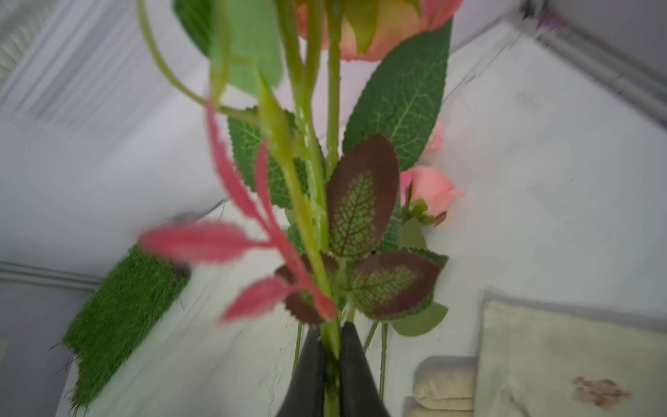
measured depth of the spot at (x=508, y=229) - 9.4 in
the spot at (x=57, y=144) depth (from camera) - 15.2 in
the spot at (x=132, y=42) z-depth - 12.2 in
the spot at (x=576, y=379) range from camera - 6.8 in
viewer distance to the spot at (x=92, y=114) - 14.3 in
